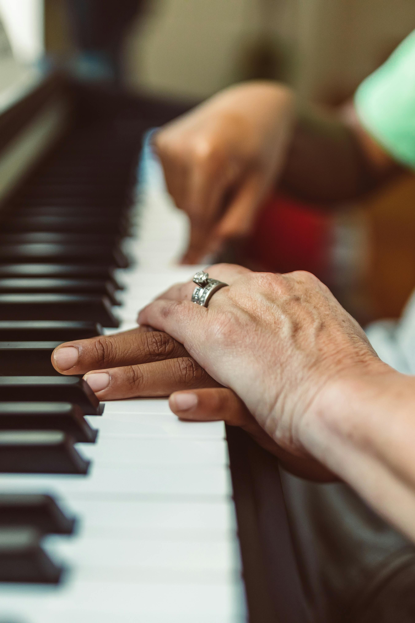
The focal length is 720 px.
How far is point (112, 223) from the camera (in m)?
0.427
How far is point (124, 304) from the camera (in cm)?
35.5
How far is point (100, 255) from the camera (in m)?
0.387
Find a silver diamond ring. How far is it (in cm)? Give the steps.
Location: (205, 288)
Edge pixels: (198, 304), (208, 273)
Span in pixels = √((208 - 198)² + (304 - 273)²) = 33 px
True span ≈ 1.4 cm
Distance = focal length · true span / span in pixels = 720 · 1.4 / 33 = 30.5 cm
